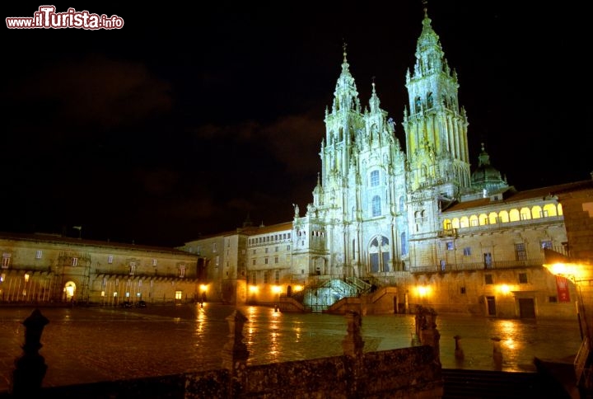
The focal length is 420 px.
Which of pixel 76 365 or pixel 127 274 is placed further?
pixel 127 274

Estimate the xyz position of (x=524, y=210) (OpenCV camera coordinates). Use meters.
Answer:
(22.42, 1.09, 40.91)

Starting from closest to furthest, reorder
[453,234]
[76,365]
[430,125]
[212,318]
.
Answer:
[76,365], [212,318], [453,234], [430,125]

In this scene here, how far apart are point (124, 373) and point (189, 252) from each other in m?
63.7

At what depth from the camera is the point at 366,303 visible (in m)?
45.2

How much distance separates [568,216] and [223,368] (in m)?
17.6

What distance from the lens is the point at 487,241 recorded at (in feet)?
140

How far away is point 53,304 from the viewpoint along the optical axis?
1967 inches

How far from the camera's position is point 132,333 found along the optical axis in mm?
22031

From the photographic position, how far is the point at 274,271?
64562 mm

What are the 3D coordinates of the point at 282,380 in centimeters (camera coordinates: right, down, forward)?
(-34, 458, 1052)

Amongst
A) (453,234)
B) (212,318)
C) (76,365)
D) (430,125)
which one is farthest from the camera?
(430,125)

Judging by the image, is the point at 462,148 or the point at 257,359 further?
the point at 462,148

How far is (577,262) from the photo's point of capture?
18.4 meters

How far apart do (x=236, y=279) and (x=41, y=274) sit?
27.0 m

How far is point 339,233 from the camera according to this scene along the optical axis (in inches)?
2473

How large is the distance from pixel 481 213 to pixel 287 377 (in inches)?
1511

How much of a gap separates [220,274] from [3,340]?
2076 inches

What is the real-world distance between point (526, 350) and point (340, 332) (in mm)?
9834

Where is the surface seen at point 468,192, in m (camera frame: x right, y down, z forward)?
(22.61, -0.92, 54.72)

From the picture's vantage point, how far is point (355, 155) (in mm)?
65625

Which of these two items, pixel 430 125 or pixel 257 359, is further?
pixel 430 125

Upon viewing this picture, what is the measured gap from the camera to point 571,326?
30938mm
